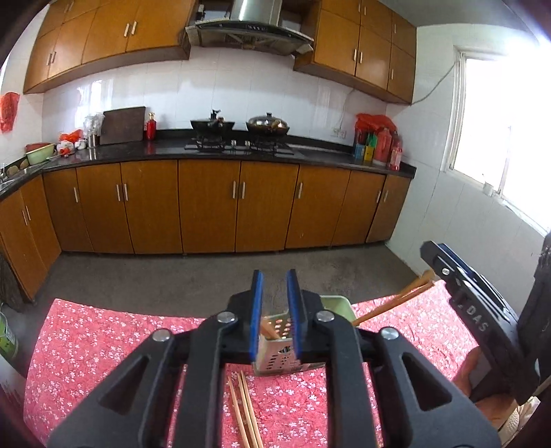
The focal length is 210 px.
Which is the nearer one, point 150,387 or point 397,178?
point 150,387

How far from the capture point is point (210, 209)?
1292 millimetres

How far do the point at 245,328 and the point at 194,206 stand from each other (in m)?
1.288

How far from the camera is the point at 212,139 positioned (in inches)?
51.66

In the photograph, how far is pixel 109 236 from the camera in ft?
3.782

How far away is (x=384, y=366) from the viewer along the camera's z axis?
0.051 meters

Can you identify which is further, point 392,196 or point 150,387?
point 392,196

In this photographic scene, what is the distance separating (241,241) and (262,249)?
7.26 inches

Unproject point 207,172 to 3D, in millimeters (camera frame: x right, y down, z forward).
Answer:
(-396, -309, 1172)

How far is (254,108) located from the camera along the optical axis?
1548 millimetres

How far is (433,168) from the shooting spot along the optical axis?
1406mm

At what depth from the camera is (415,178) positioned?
160.5 cm

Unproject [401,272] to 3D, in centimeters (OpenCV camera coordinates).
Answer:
(114.3, 42.3, 163.6)

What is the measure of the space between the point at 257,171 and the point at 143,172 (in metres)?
0.697

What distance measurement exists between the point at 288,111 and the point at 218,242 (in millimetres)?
1220

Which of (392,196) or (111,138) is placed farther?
(392,196)

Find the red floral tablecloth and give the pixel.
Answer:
(103, 345)

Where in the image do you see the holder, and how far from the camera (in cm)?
(279, 345), 22.4 cm

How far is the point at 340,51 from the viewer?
44.52 inches
